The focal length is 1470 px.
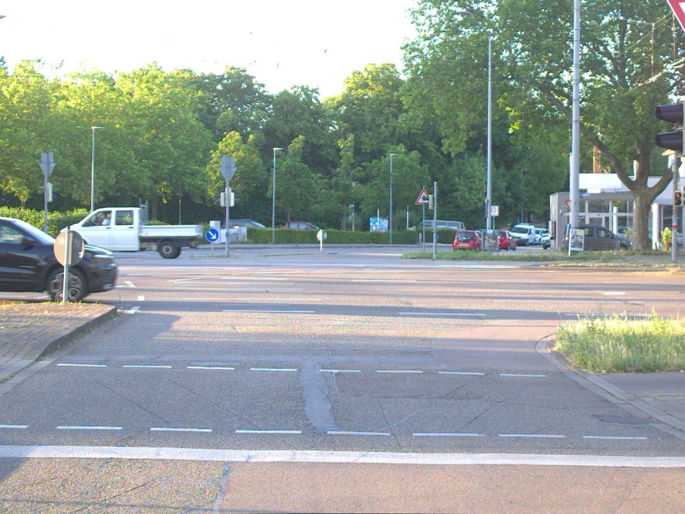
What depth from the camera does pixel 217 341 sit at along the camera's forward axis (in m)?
19.2

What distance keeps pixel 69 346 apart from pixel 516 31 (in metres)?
50.2

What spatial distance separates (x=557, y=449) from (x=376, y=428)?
164 centimetres

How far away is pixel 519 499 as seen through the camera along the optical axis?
873cm

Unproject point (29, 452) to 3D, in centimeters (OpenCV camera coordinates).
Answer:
(-214, 134, 1005)

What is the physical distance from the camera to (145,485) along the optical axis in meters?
8.91

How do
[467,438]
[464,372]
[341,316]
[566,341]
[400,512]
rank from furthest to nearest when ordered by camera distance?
[341,316]
[566,341]
[464,372]
[467,438]
[400,512]

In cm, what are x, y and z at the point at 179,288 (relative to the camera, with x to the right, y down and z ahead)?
(-342, 65, 3073)

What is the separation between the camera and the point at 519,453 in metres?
10.7

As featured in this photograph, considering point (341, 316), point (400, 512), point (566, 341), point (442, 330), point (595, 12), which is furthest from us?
point (595, 12)

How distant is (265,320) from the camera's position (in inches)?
920

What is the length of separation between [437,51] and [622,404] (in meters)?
55.8

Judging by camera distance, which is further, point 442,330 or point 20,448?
point 442,330

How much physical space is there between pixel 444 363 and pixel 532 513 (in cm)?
886

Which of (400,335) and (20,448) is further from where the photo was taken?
(400,335)

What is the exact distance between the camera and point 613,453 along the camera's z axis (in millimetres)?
10767

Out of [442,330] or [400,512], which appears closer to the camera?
[400,512]

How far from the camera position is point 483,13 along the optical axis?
60944 mm

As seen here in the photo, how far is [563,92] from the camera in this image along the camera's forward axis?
7002cm

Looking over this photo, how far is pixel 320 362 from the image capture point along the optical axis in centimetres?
1668

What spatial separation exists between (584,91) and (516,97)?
12.2ft

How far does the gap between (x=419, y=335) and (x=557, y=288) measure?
12.2 meters

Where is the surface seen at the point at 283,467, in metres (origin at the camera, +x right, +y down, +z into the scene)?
(-0.39, 1.39, 9.75)
